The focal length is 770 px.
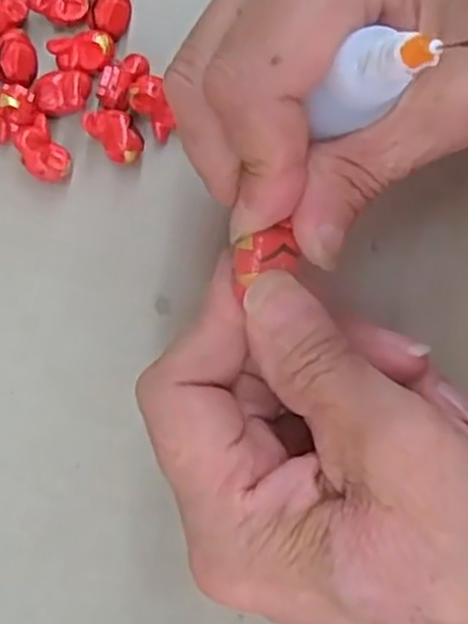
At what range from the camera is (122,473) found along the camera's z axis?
9.39 inches

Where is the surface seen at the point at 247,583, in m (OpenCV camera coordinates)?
(0.003, 0.058, 0.171)

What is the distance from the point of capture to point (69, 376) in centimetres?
24.3

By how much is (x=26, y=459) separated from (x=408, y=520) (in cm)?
12.4

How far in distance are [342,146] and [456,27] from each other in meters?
0.036

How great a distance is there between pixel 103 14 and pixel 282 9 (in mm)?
110

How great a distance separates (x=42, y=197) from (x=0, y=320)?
0.140 feet

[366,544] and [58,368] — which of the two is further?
[58,368]

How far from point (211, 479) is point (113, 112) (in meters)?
0.128

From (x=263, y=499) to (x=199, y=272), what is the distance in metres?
0.094

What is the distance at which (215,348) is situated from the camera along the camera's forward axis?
190mm

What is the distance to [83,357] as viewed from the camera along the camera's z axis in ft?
0.804

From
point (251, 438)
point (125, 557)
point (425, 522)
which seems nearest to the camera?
point (425, 522)

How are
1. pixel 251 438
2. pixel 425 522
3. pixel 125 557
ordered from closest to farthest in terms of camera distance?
pixel 425 522, pixel 251 438, pixel 125 557

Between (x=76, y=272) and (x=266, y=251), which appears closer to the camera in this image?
(x=266, y=251)

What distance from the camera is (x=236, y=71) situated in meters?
0.164

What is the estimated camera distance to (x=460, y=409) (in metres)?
0.204

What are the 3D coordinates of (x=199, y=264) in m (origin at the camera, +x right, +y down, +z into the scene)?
(-0.011, -0.015, 0.249)

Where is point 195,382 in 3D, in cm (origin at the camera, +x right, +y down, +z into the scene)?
(-0.9, 1.7, 18.5)

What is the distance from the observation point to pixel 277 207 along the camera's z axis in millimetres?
184

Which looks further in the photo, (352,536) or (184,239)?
(184,239)

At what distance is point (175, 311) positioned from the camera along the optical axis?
248 millimetres

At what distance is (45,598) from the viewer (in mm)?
233
